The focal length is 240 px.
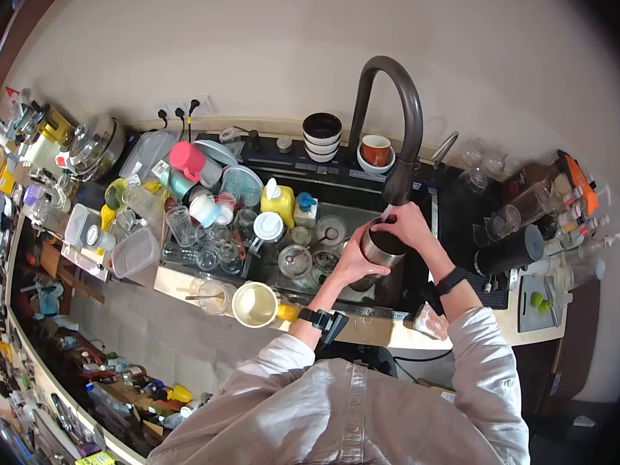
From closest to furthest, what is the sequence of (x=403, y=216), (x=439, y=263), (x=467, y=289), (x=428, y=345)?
(x=467, y=289), (x=439, y=263), (x=403, y=216), (x=428, y=345)

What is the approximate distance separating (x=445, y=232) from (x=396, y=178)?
361mm

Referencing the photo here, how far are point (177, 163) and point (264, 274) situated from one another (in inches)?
17.06

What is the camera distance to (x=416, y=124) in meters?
0.28

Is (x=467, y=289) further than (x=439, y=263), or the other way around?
(x=439, y=263)

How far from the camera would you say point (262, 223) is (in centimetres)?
57.3

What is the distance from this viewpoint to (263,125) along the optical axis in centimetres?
66.9

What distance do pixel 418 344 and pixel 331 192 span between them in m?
0.61

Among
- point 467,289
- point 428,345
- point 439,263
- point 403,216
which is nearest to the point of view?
point 467,289

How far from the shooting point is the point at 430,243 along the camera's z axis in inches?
15.84

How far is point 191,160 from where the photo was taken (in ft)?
1.74

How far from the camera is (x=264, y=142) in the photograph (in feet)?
2.01

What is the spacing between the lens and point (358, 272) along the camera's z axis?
0.45 meters

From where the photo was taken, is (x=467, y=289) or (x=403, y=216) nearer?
(x=467, y=289)

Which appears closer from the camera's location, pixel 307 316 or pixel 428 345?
pixel 307 316

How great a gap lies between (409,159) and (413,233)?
0.491 feet

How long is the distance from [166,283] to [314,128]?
0.55m

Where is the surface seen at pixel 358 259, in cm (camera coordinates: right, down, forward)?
(9.5, 5.3, 46.0)

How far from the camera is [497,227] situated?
492mm

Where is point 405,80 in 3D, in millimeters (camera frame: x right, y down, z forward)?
(137, -211, 266)

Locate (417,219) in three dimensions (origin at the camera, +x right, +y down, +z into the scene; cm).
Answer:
(21.0, -2.3, 43.2)

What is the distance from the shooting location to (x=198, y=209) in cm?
52.7

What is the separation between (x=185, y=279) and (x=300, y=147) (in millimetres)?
466
